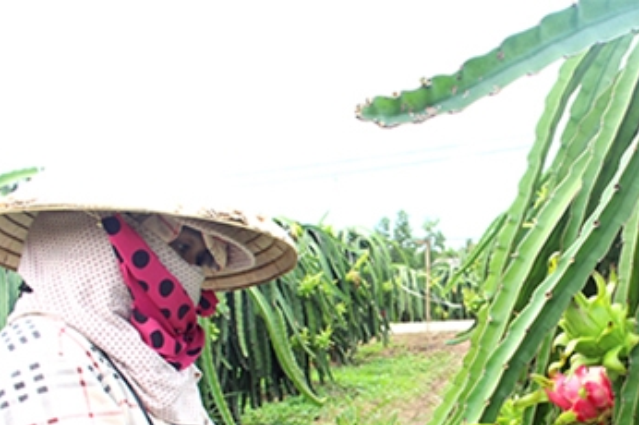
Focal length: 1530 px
### Has the pink patterned face mask at [157, 298] got more than 300 cm of space between it and the camera? Return a boolean.
false

### Distance of the white head cloth from the lens? A rough figure will do. Tell me briefly.
187 cm, roughly.

### What's the as-the-crow-flies distance from the pink patterned face mask at [157, 298] to the white head cloth at [106, 303]? A rough figure will do. Tell me briefly.
7 cm

### I want to know how far the surface at [139, 207] is from the camera. A rough figure will do. Answer in a sentence.
It's about 186 cm away.

